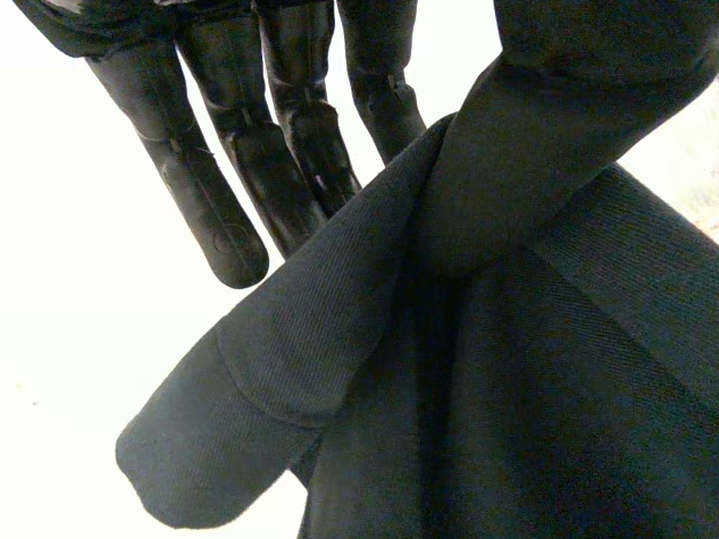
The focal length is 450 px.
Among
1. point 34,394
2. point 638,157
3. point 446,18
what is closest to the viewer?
point 34,394

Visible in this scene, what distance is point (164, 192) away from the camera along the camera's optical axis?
0.648 metres

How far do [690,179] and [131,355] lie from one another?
140.2 centimetres

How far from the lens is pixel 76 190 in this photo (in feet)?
1.971

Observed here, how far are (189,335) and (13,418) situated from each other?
21.8cm

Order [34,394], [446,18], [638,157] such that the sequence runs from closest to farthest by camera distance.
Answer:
[34,394] → [446,18] → [638,157]

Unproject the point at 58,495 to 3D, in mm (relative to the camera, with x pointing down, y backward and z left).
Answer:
(273, -530, 363)

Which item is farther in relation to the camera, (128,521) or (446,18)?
(446,18)

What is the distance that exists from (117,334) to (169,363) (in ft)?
0.255

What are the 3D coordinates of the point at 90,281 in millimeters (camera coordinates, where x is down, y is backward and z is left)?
(17, -587, 357)

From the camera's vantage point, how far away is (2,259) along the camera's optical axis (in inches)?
21.76

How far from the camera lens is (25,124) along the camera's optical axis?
1.936 ft

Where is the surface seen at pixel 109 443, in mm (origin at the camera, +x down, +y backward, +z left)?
(222, -561, 318)

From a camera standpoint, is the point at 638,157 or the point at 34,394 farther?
the point at 638,157

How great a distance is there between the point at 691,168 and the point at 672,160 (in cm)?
7.9

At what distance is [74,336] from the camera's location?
0.568m

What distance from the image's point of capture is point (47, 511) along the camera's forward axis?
0.523 metres

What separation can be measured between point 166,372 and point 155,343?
1.70 inches

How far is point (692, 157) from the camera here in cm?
123.1

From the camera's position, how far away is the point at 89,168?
612 mm

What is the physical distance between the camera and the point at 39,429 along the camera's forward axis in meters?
0.535

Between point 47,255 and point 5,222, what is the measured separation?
0.204 feet

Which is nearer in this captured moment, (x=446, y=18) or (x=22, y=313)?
(x=22, y=313)
